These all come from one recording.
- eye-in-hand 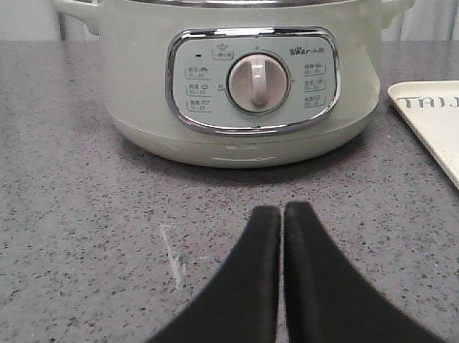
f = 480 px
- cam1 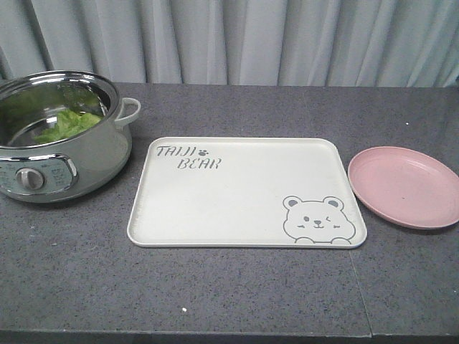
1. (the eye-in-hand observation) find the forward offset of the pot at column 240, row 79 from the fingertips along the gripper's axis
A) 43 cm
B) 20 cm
B
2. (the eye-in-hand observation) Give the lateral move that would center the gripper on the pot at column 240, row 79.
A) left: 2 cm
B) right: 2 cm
A
